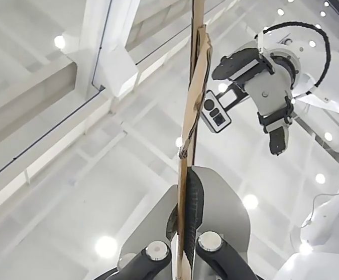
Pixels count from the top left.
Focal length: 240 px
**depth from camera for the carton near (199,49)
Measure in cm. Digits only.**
11.0

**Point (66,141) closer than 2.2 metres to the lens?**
No

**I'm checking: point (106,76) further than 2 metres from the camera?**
Yes

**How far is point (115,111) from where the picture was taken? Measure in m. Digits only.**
3.492

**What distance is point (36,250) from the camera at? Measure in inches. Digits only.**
95.1

